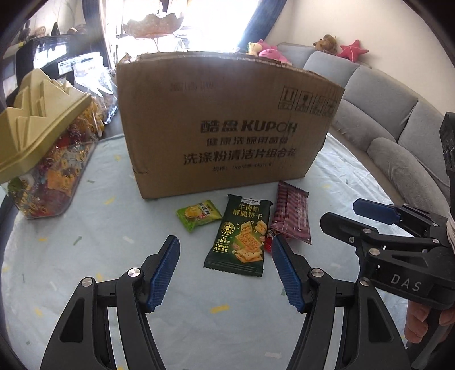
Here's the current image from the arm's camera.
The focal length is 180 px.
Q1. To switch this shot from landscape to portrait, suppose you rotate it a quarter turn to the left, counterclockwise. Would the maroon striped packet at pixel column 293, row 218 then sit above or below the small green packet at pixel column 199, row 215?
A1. above

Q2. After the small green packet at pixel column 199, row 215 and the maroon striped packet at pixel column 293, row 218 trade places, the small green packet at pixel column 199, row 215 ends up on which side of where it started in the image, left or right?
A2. right

